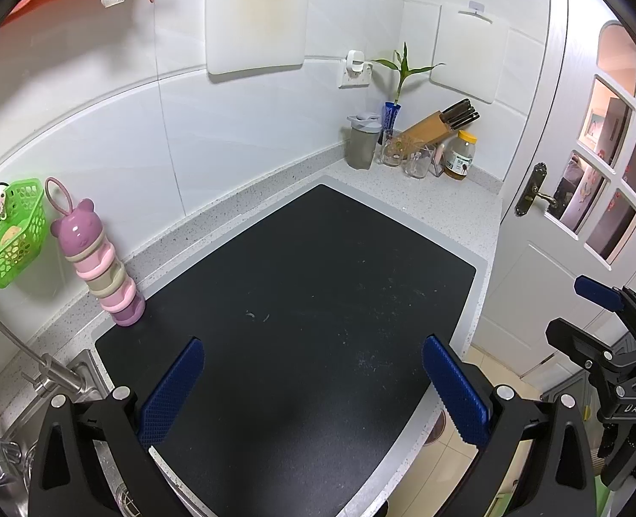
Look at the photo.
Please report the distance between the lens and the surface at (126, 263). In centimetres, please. About 36.9 centimetres
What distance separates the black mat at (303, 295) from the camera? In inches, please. About 17.0 inches
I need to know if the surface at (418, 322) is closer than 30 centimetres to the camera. No
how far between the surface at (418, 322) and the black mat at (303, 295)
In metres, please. About 0.200 metres
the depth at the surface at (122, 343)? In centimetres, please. About 32.5 centimetres
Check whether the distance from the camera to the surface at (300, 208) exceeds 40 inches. No
